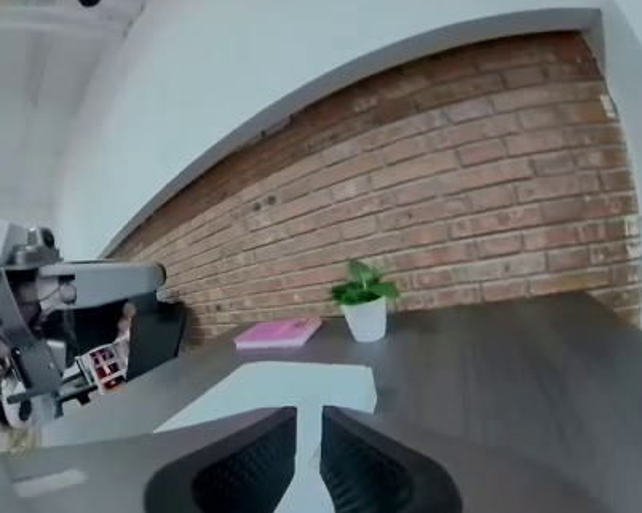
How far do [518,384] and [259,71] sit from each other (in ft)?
3.006

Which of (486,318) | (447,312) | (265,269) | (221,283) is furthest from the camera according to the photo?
(221,283)

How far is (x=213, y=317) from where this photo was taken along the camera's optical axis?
42.49 inches

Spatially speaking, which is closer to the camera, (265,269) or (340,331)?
(340,331)

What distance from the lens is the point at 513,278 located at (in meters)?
0.514

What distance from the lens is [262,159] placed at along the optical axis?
0.818 metres

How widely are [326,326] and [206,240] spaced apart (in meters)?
0.685

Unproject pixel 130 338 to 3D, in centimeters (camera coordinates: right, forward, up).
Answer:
(-112.4, 112.6, -45.1)

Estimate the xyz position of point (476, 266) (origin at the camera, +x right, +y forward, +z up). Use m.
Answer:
(0.396, 0.557, -0.016)

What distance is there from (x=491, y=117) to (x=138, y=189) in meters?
1.435

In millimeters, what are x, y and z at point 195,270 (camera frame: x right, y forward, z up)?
(-613, 1093, -60)

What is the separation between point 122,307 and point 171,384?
46.9 centimetres

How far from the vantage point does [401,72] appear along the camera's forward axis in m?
0.575

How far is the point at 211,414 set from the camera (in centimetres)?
29.2

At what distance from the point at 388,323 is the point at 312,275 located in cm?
30.1

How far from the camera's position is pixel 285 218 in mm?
808

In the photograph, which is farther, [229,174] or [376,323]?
[229,174]

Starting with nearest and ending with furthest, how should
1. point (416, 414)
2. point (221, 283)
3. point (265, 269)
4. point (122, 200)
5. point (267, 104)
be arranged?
point (416, 414) < point (267, 104) < point (265, 269) < point (221, 283) < point (122, 200)

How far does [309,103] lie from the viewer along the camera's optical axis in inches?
25.82

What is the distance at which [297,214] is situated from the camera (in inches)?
30.84

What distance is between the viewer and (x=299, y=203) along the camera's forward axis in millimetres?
776

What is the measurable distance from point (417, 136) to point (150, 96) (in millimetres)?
1184

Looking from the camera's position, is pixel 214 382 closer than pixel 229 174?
Yes
